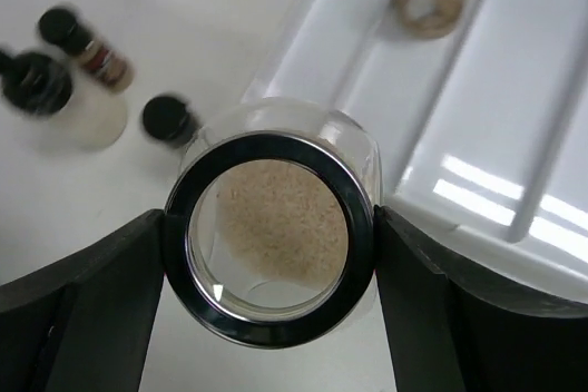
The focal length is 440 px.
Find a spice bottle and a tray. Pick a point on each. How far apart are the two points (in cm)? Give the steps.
Spice bottle: at (59, 26), depth ≈ 38.2 cm
Tray: at (502, 123), depth ≈ 39.0 cm
Difference across the image ≈ 40.1 cm
Depth difference = 39.0 − 38.2 = 0.8 cm
Straight-line distance = √(difference across the image² + depth difference²) = √(40.1² + 0.8²) = 40.1 cm
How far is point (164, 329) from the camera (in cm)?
40.0
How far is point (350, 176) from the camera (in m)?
0.13
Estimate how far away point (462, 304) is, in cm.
7.4
